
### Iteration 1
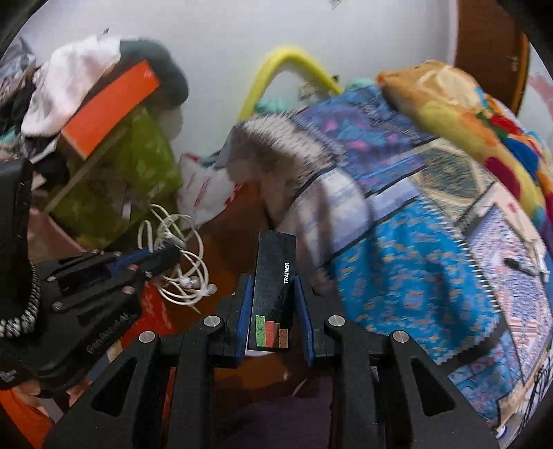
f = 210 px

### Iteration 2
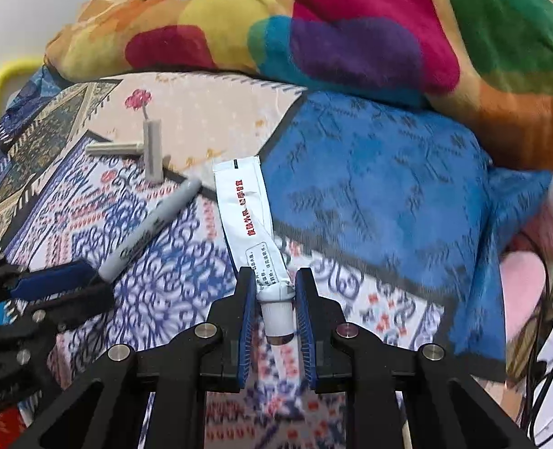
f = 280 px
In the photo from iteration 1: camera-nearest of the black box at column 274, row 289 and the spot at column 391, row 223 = black box at column 274, row 289
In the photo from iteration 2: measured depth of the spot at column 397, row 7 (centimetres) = 16.9
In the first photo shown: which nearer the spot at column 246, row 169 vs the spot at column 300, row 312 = spot at column 300, row 312
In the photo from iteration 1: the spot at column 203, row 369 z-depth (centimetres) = 5.2
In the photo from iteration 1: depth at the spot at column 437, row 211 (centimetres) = 26.5
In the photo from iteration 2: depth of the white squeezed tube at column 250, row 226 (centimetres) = 14.6
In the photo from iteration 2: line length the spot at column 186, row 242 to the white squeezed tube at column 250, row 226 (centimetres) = 3.8
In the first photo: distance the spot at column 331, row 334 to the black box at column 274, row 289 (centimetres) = 5.6
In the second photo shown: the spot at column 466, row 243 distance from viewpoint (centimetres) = 12.5
